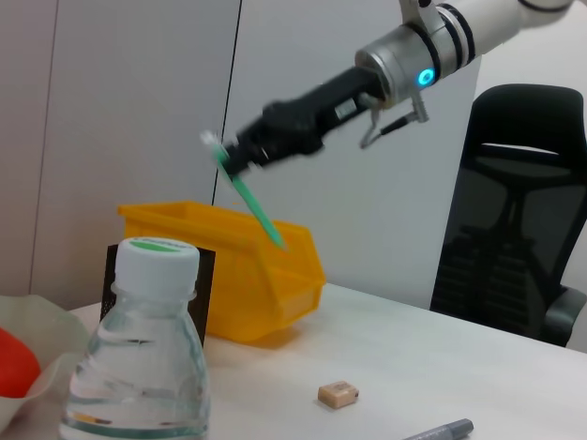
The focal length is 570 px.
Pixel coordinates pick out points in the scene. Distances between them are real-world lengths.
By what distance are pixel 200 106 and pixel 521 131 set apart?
119.2 centimetres

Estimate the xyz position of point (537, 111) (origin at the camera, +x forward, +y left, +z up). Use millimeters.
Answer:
(1707, -718, 320)

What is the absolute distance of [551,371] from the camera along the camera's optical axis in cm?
68.7

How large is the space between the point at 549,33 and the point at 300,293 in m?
1.495

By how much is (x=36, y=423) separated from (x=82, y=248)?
1.089 ft

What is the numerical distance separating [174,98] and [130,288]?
658mm

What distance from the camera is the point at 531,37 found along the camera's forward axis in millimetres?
1776

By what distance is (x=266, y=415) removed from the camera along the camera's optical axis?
1.539 feet

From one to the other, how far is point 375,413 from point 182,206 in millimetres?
375

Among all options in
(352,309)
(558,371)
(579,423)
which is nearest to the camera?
(579,423)

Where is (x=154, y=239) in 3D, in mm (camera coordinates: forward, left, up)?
(232, 57, -8)

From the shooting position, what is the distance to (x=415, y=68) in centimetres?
50.7

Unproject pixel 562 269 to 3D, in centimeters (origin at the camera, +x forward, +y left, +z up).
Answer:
(161.5, -74.7, -13.9)

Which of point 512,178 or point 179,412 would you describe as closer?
point 179,412

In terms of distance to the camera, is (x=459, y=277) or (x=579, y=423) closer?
(x=579, y=423)

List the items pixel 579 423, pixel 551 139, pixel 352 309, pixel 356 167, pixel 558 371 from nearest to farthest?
pixel 579 423, pixel 558 371, pixel 352 309, pixel 356 167, pixel 551 139

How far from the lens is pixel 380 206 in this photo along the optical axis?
924 millimetres

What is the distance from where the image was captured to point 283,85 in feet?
3.099

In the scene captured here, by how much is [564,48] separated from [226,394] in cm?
163.4

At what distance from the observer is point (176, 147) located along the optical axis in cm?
85.6

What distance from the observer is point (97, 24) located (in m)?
0.656

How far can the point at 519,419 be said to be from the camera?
1.775 feet

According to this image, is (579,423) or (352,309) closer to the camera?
(579,423)
